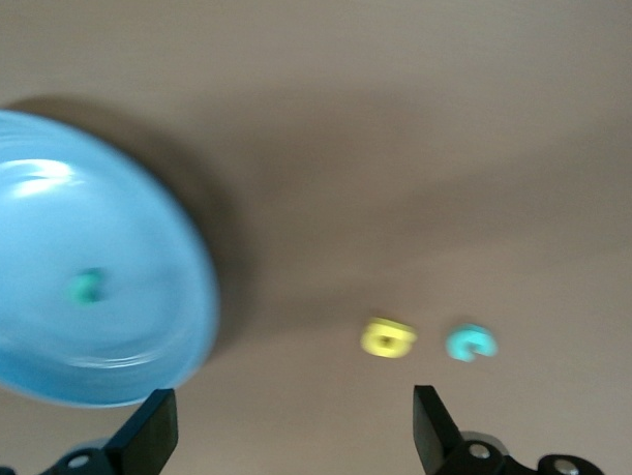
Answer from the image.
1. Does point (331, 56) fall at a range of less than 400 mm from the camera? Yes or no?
Yes
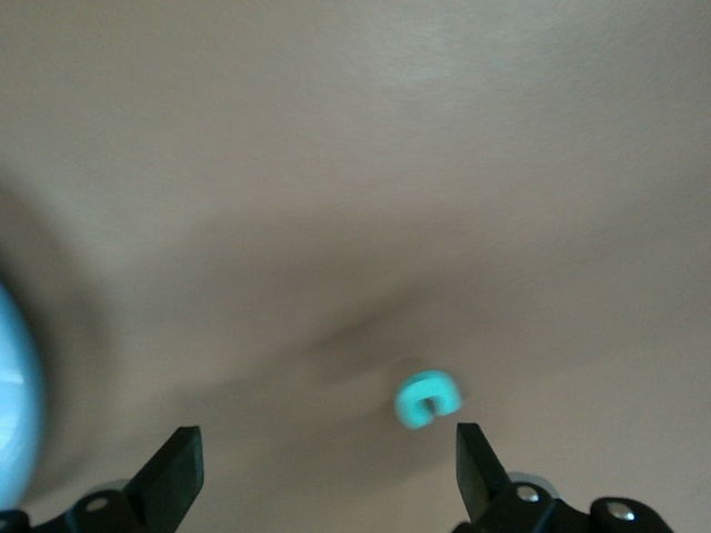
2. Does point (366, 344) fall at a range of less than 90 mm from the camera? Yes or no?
No
